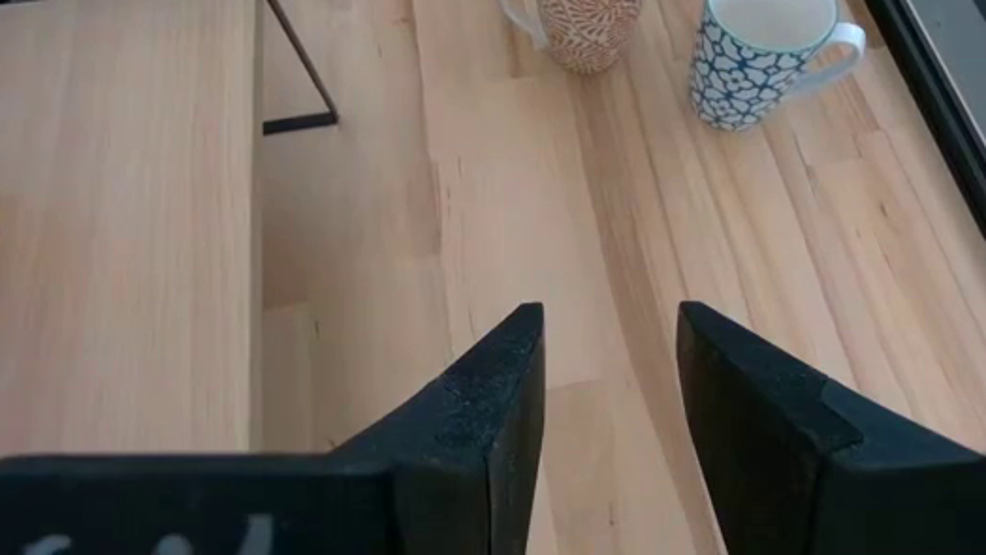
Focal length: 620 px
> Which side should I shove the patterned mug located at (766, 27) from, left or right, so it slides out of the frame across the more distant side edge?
right
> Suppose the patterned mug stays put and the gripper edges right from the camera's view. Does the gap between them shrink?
yes
